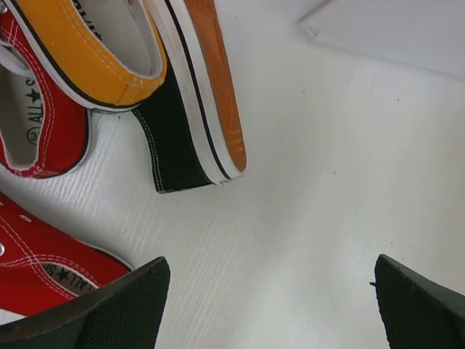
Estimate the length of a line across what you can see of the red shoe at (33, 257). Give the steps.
Actual size: about 6.8 cm
Edges: (4, 308), (52, 227)
Size in pixels = sqrt((52 - 4)^2 + (308 - 227)^2) = 94 px
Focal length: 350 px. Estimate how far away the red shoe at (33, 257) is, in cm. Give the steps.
Depth = focal length * actual size / size in pixels = 350 * 6.8 / 94 = 25.3 cm
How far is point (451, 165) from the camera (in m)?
0.436
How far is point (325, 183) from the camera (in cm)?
37.2
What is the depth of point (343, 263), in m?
0.398
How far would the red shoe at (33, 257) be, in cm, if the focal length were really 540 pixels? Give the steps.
Depth = focal length * actual size / size in pixels = 540 * 6.8 / 94 = 39.1 cm
